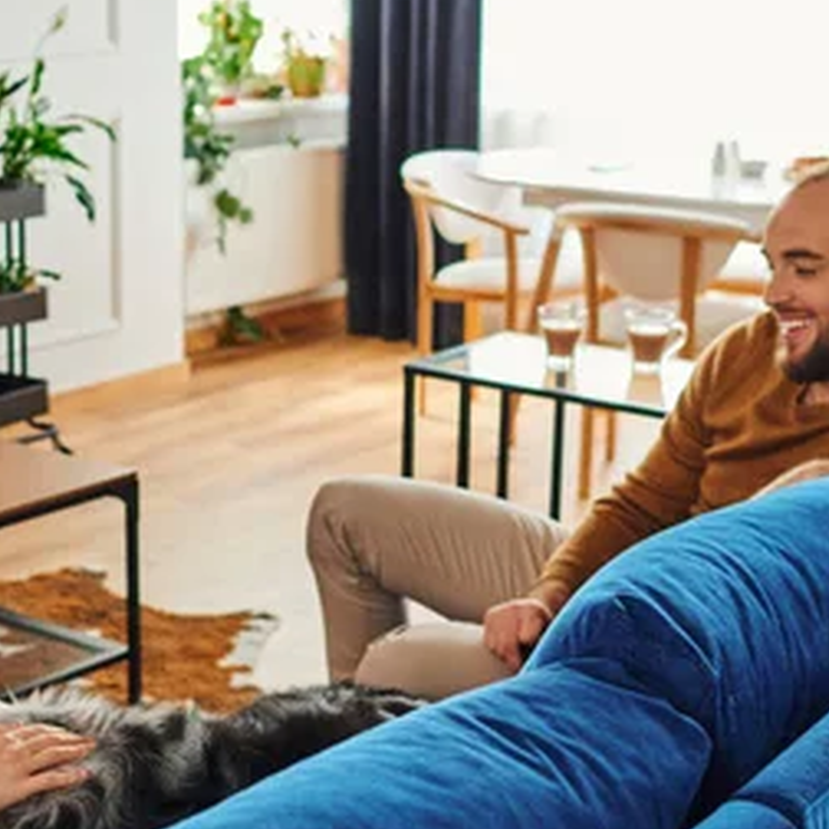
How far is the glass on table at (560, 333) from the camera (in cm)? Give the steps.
Opposite edges: (555, 303), (562, 374)
True span ≈ 13.1 cm
Span in the image = √((562 − 555)² + (374 − 303)²) = 71 px
Focal length ≈ 2100 px
Distance from the camera = focal length × true span ÷ span in the image = 2100 × 13.1 ÷ 71 = 387.5 cm
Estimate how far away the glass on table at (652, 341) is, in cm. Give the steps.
Opposite edges: (655, 305), (655, 372)
True span ≈ 12.0 cm
Span in the image = 372 − 305 = 67 px
Distance from the camera = focal length × true span ÷ span in the image = 2100 × 12.0 ÷ 67 = 376.1 cm
